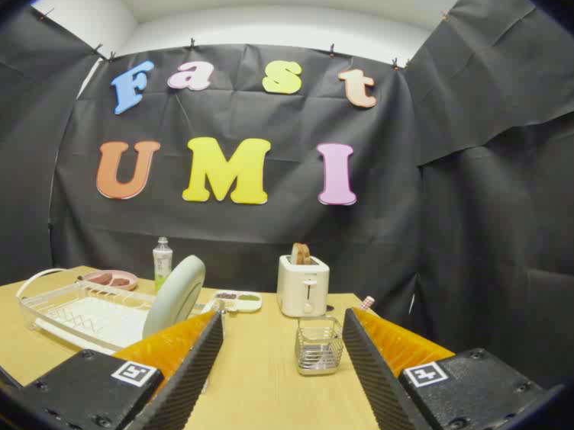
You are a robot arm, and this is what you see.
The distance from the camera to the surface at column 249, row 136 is 100 centimetres.
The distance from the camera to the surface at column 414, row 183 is 102 centimetres.
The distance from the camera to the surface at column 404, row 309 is 98 centimetres.
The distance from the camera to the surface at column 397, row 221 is 102 centimetres.
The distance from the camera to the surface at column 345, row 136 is 106 centimetres.
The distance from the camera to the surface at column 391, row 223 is 102 centimetres.
